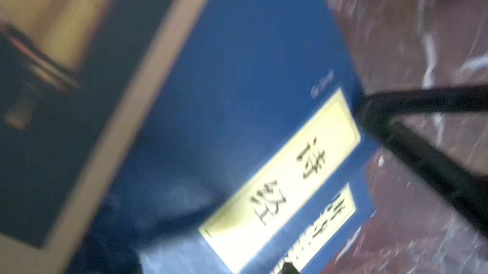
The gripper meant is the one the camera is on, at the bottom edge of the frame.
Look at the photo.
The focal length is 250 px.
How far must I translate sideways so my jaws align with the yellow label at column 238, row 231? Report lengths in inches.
Right by 0.5 in
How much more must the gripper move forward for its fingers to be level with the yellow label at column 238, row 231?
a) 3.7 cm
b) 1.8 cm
b)
